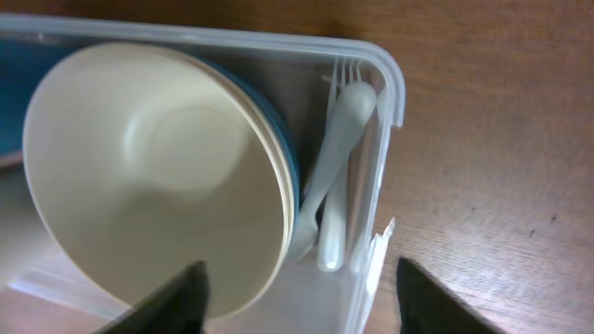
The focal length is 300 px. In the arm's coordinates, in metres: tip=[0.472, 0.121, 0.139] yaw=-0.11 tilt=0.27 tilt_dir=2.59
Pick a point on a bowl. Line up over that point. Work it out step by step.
Bowl: pixel (155, 174)
Going straight down, the gripper lands at: (338, 162)
Gap right in the picture ≈ -0.141 m
Gap up in the picture ≈ -0.019 m
Picture right, in the arm's axes = (cos(yaw), sin(yaw)) = (cos(-0.11), sin(-0.11)) = (0.994, -0.110)
Picture up, in the arm's axes = (-sin(yaw), cos(yaw)) = (0.110, 0.994)
Move = gap right × picture right + gap up × picture up = -0.141 × (0.994, -0.110) + (-0.019) × (0.110, 0.994) = (-0.142, -0.003) m
Goal = tip + move = (0.472, 0.121) + (-0.142, -0.003) = (0.330, 0.118) m
Distance to move = √((-0.142)² + (-0.003)²) = 0.142 m
Lined up before the move (within 0.02 m)? 0.142 ≥ 0.02, so no
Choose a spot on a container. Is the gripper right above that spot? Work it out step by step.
Container: pixel (314, 301)
Going straight down, the gripper lands at: (338, 162)
Gap right in the picture ≈ -0.018 m
Gap up in the picture ≈ -0.148 m
Picture right, in the arm's axes = (cos(yaw), sin(yaw)) = (cos(-0.11), sin(-0.11)) = (0.994, -0.110)
Picture up, in the arm's axes = (-sin(yaw), cos(yaw)) = (0.110, 0.994)
Move = gap right × picture right + gap up × picture up = -0.018 × (0.994, -0.110) + (-0.148) × (0.110, 0.994) = (-0.034, -0.145) m
Goal = tip + move = (0.472, 0.121) + (-0.034, -0.145) = (0.438, -0.024) m
Distance to move = √((-0.034)² + (-0.145)²) = 0.149 m
Lined up (within 0.02 m)? 0.149 ≥ 0.02, so no
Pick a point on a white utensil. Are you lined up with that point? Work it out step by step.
White utensil: pixel (355, 103)
Going straight down, the gripper lands at: (338, 162)
Gap right in the picture ≈ 0.011 m
Gap up in the picture ≈ 0.041 m
Picture right, in the arm's axes = (cos(yaw), sin(yaw)) = (cos(-0.11), sin(-0.11)) = (0.994, -0.110)
Picture up, in the arm's axes = (-sin(yaw), cos(yaw)) = (0.110, 0.994)
Move = gap right × picture right + gap up × picture up = 0.011 × (0.994, -0.110) + 0.041 × (0.110, 0.994) = (0.015, 0.040) m
Goal = tip + move = (0.472, 0.121) + (0.015, 0.040) = (0.487, 0.161) m
Distance to move = √(0.015² + 0.040²) = 0.043 m
Lined up (within 0.02 m)? 0.043 ≥ 0.02, so no
